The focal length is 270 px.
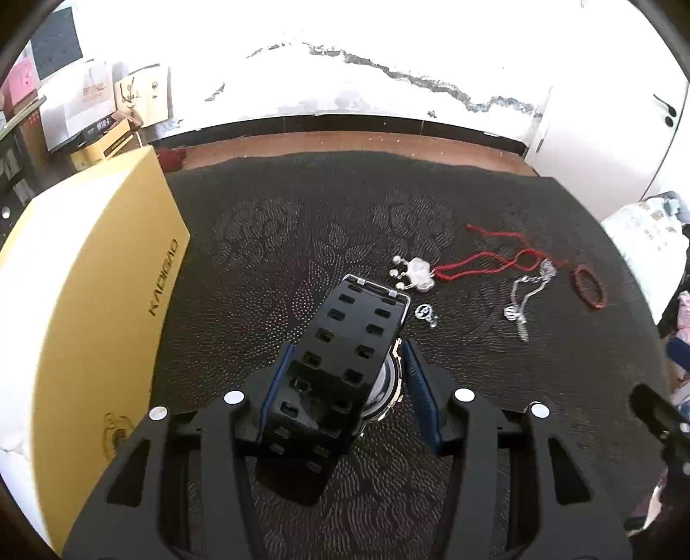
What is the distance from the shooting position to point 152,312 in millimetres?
164

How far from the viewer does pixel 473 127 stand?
4.363 ft

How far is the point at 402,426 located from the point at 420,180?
28.0 centimetres

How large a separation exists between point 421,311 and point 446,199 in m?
0.163

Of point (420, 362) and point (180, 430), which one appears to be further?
point (420, 362)

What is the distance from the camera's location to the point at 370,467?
0.447 feet

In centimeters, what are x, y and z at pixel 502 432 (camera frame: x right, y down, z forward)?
(4.8, 4.7, 6.0)

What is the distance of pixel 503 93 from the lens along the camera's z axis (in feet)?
3.637

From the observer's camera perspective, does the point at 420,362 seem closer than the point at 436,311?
Yes

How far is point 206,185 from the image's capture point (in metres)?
0.291

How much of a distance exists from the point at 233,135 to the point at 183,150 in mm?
305

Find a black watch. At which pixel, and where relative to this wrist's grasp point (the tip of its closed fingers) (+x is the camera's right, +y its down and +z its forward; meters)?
[345, 353], offset (0.000, -0.010, -0.045)

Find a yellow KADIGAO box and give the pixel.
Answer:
(86, 302)

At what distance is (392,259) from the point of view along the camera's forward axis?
234mm

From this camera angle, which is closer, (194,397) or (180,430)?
(180,430)

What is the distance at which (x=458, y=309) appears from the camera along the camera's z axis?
207 mm

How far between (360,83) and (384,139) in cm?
35.4

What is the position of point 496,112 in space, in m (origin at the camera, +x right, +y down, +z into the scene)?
(0.950, -1.057, 1.223)

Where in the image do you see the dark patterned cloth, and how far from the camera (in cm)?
[280,241], 23.9 cm

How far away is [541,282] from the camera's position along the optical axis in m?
0.229
